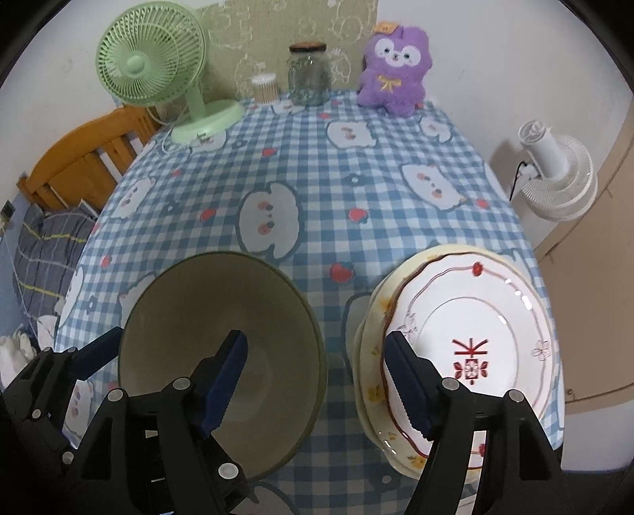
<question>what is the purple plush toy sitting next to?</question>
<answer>it's sitting next to the glass jar with the dark lid.</answer>
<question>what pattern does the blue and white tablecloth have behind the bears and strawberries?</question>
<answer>gingham</answer>
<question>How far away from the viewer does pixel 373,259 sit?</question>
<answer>approx. 245 mm</answer>
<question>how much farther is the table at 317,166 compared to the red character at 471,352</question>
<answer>approx. 151 mm</answer>
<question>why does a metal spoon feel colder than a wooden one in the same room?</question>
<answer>metal conducts heat away from your hand faster than wood does.</answer>
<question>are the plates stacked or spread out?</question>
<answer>stacked</answer>
